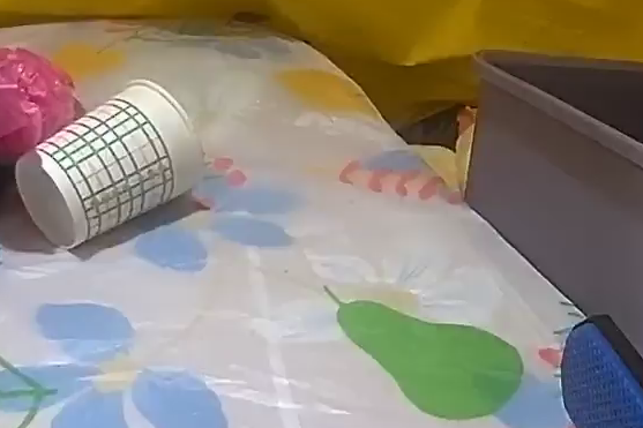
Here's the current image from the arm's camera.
**If the goal is to get the paper cup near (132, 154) farther from the photo's vertical midline, should I tap its left or right side?**
Right.

**If you read the photo like a line of Hebrew text, does the paper cup come before or after the middle?**
After.

